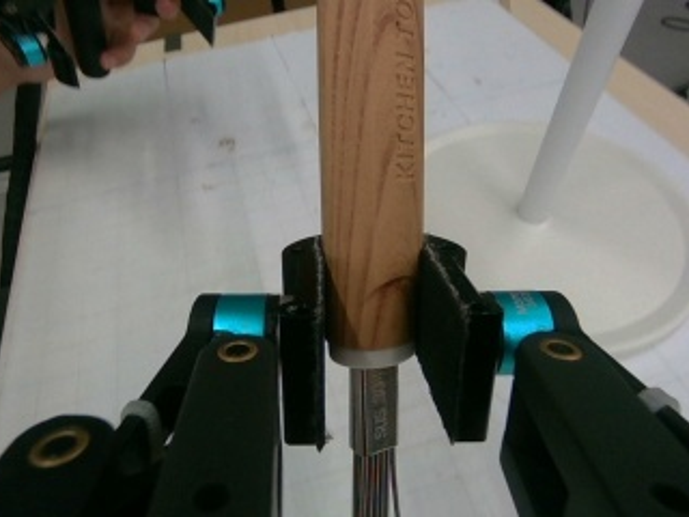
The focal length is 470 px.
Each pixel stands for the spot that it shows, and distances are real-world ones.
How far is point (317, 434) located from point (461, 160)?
30.7 cm

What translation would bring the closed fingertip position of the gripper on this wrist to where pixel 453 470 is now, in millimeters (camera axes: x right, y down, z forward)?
(50, 95, 117)

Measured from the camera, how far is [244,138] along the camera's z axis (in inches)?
16.02

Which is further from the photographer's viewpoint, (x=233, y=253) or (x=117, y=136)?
(x=117, y=136)

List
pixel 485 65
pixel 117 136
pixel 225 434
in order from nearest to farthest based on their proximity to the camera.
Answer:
1. pixel 225 434
2. pixel 117 136
3. pixel 485 65

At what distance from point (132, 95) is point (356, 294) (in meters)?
0.460

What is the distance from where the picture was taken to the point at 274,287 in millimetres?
302

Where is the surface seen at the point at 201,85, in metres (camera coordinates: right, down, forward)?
(-0.146, -0.176, 0.467)

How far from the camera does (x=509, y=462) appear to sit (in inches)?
3.03

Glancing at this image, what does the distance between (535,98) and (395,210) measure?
1.265 feet

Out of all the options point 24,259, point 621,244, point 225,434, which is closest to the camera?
point 225,434

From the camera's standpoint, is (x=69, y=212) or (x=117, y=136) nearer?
(x=69, y=212)

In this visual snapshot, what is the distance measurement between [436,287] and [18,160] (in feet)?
1.607

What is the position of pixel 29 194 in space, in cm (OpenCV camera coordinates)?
(-26.6, -5.4, 37.8)

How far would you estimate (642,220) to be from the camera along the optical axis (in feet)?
1.017

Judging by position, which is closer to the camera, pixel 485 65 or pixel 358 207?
pixel 358 207

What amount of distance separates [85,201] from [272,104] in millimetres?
187

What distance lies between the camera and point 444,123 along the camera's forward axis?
0.405m

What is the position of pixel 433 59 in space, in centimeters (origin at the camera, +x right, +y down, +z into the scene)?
(8.9, -20.0, 47.3)

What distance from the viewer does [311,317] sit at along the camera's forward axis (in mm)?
79

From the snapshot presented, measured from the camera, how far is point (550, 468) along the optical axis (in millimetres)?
67

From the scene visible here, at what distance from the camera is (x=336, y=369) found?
264 mm

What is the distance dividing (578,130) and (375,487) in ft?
0.743

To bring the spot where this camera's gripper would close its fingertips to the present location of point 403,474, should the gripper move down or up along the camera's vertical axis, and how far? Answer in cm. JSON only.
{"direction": "down", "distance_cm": 9.7}

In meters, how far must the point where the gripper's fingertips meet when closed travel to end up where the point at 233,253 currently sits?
0.225

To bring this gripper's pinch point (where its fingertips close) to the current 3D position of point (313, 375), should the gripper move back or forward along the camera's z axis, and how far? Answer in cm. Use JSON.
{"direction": "back", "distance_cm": 3.2}

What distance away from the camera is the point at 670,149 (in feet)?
1.216
